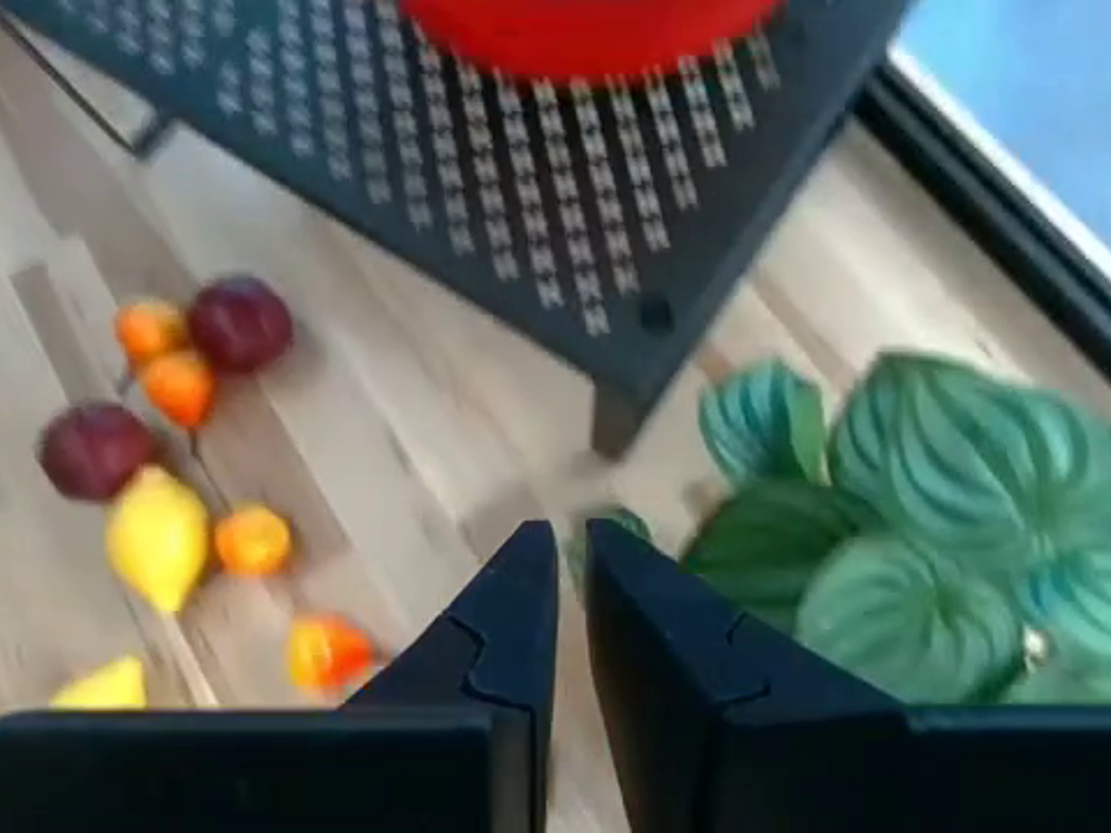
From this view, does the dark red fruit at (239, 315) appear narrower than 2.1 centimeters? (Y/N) N
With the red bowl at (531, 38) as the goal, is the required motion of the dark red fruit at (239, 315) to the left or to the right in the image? right
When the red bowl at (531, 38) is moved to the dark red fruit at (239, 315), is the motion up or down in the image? down
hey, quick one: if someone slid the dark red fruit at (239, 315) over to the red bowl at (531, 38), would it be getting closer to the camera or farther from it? closer
